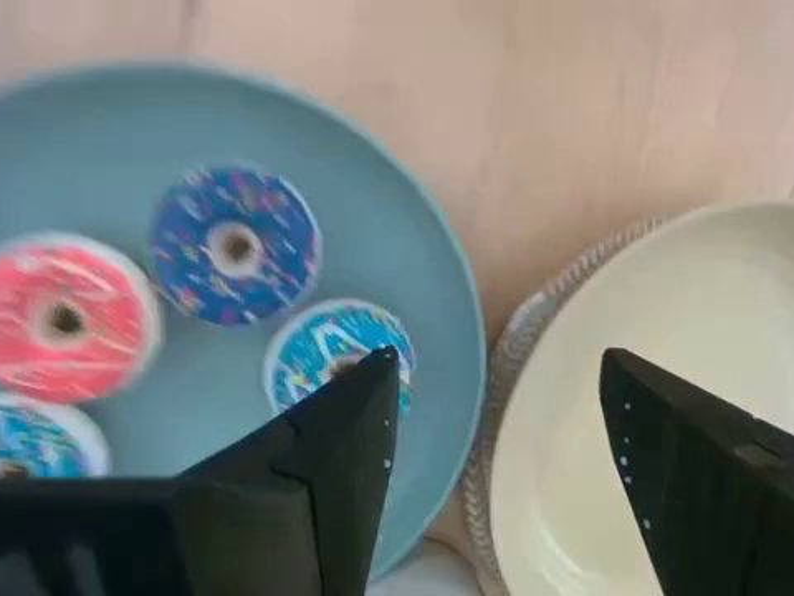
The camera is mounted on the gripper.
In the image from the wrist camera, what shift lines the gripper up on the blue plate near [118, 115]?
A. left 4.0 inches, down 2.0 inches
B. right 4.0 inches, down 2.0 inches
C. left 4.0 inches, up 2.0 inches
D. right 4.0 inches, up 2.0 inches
C
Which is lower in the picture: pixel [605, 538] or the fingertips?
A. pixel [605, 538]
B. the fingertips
A
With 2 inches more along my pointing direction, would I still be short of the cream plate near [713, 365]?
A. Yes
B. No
A
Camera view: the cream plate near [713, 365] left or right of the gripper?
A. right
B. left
A
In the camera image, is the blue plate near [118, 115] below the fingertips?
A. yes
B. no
B
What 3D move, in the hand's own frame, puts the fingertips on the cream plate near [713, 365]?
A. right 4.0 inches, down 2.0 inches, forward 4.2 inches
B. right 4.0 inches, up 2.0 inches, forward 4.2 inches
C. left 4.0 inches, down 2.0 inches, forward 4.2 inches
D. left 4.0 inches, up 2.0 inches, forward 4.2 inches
A
